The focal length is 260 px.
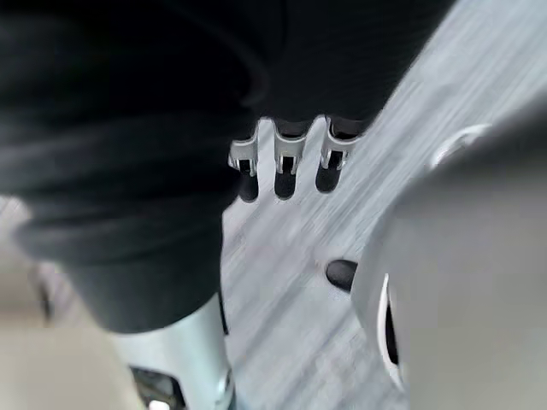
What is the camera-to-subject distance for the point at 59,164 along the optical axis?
0.159 ft

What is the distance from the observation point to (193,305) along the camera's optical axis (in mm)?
67

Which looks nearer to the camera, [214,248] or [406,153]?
[214,248]

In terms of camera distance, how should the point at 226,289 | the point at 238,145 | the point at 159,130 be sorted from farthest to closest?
the point at 226,289, the point at 238,145, the point at 159,130

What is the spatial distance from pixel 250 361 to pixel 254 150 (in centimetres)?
55.2

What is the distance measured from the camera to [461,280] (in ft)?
0.359

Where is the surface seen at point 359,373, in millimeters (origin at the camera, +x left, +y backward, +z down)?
(-180, -503, 309)

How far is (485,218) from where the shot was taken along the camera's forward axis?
4.08 inches

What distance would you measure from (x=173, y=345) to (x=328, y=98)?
0.243 ft

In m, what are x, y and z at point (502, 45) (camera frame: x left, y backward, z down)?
(-0.485, -0.517, -0.350)

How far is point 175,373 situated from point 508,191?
131 mm

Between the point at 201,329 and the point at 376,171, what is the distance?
56.0 centimetres

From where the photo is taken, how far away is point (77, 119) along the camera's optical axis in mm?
42

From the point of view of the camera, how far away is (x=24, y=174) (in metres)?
0.049

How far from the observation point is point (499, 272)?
0.319 ft

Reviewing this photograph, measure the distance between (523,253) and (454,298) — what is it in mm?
33

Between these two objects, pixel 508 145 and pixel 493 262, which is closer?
pixel 508 145

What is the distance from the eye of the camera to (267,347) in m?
0.562

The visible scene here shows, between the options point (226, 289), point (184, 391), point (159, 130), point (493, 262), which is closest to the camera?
point (159, 130)

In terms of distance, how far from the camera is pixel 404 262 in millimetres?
140

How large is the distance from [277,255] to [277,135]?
460 mm

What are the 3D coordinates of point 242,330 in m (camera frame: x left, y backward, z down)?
(0.056, -0.585, 0.262)

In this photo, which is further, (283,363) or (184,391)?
(283,363)
